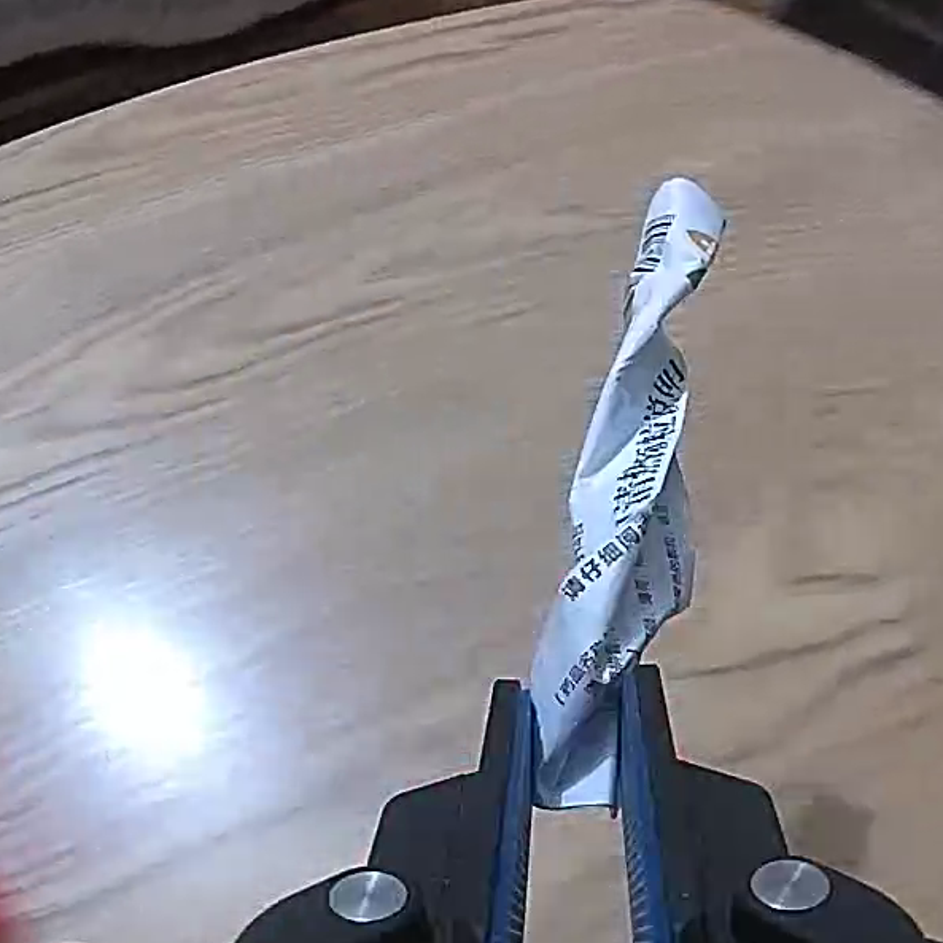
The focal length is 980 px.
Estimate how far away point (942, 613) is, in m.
0.262
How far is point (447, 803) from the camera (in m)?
0.092
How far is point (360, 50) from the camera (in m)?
0.479
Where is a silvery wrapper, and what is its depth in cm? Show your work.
Pixel: (633, 568)
Edges: (573, 482), (688, 508)
Span in the image = √((688 − 573)² + (508 − 482)²) = 118 px
Real span ≈ 1.7 cm
Depth = focal length × real span ÷ span in the image = 980 × 1.7 ÷ 118 = 14.1 cm
